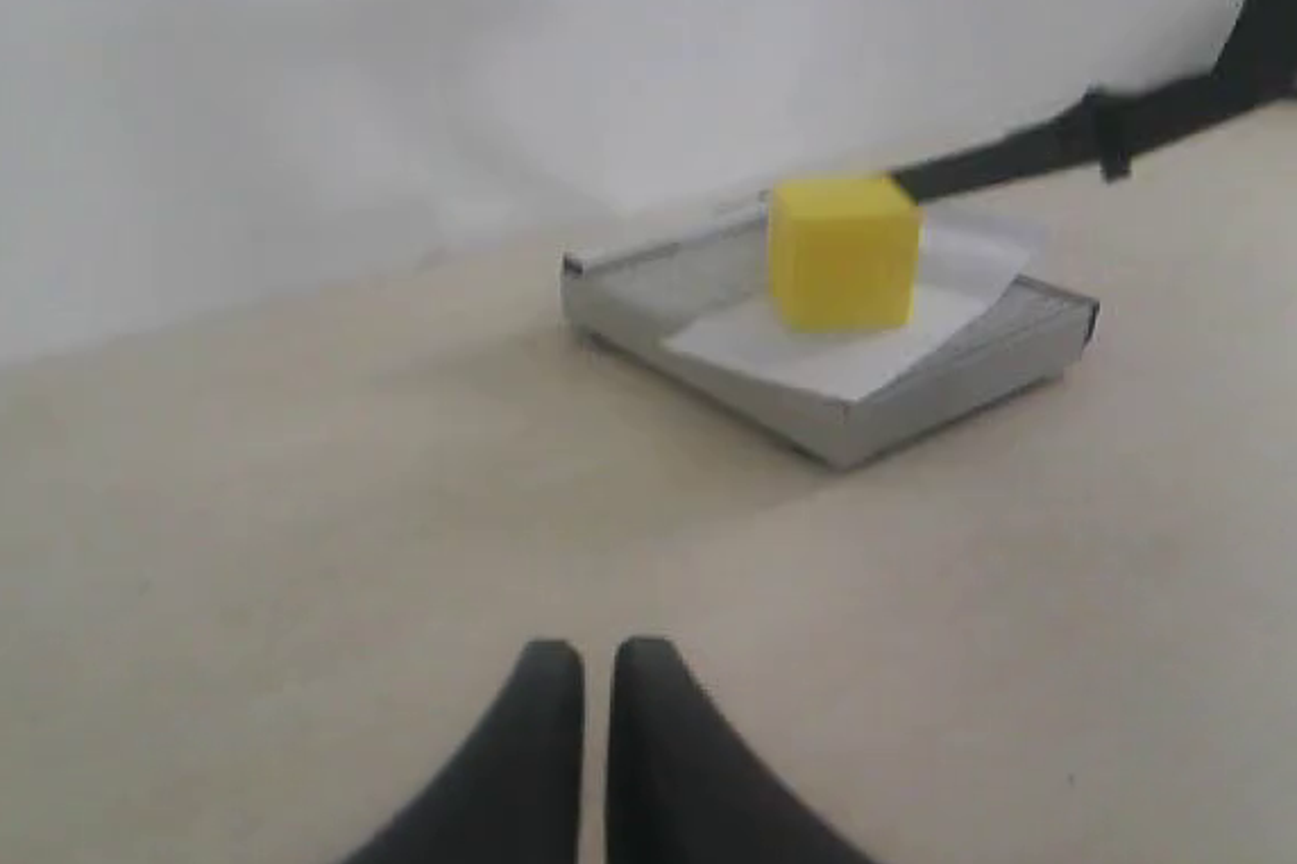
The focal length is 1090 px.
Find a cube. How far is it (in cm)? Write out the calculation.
Position in the image: (844, 236)
Endpoints: (845, 178), (845, 327)
Size in the image = 327 - 178 = 149 px
Physical size ≈ 7.8 cm
Depth = focal length · physical size / size in the image = 1090 · 7.8 / 149 = 57.1 cm
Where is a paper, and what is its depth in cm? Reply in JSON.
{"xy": [976, 252], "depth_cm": 59.1}
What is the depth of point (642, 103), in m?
0.783
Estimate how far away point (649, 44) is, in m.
0.764
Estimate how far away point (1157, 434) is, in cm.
52.0
